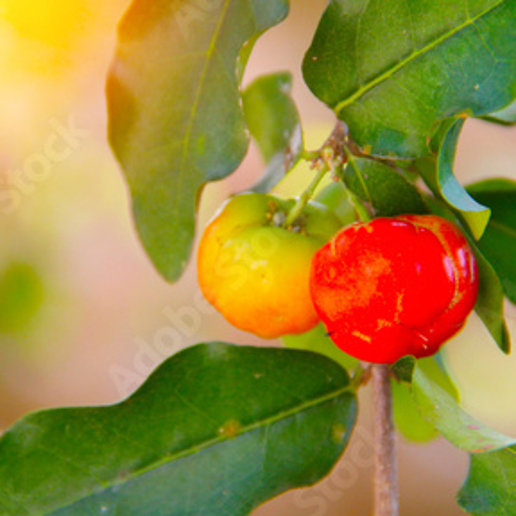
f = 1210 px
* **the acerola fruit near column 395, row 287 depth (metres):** 0.152
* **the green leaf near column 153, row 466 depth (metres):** 0.167
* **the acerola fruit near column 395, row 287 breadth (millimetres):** 21
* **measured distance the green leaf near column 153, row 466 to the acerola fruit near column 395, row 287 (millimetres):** 43
